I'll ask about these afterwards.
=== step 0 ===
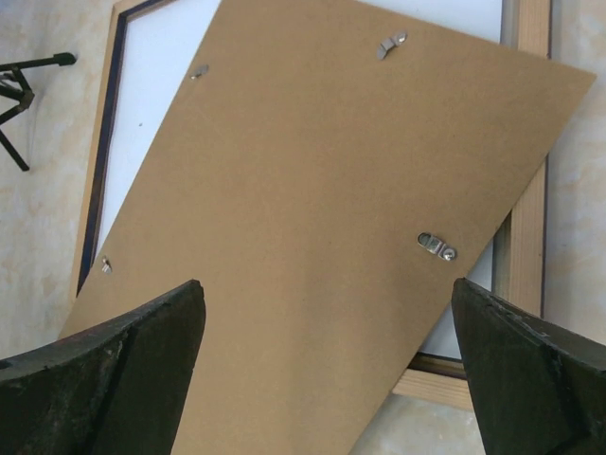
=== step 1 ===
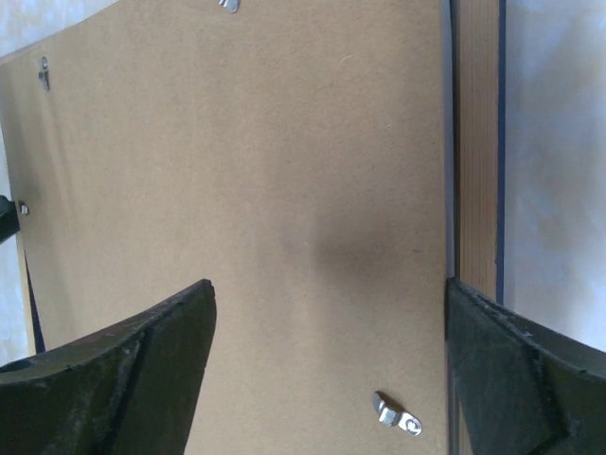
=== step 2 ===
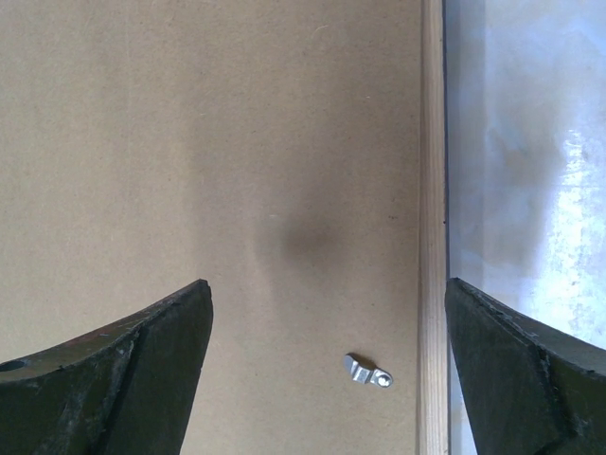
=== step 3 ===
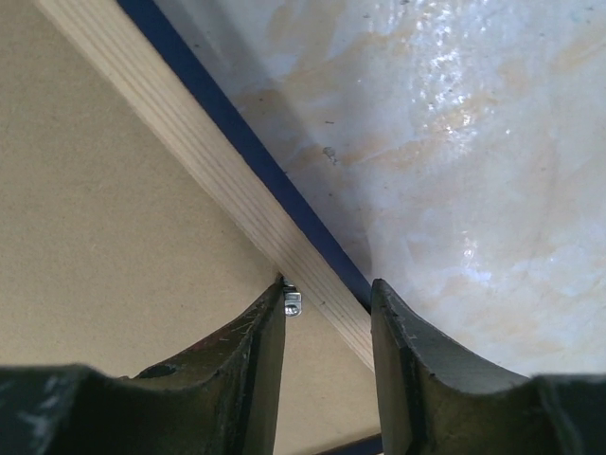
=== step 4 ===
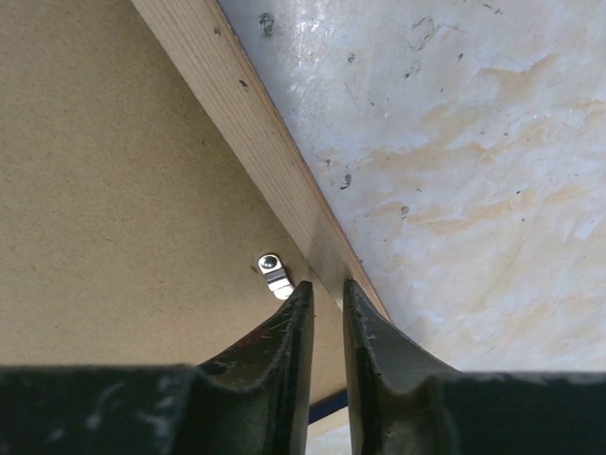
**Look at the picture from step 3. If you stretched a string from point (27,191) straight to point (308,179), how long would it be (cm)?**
8.8 cm

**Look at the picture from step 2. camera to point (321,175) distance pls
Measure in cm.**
16.5 cm

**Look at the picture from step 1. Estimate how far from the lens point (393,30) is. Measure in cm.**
16.9 cm

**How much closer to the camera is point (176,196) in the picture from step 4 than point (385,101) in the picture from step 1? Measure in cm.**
4.9 cm

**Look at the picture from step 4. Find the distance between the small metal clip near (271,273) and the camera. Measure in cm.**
15.1 cm

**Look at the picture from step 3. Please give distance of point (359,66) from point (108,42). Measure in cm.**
6.3 cm

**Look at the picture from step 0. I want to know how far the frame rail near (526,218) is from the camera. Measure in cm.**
19.5 cm

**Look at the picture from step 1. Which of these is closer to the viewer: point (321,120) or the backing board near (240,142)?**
Point (321,120)

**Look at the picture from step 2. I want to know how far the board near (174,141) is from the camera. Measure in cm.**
19.1 cm

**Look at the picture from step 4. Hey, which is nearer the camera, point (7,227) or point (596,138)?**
Point (7,227)

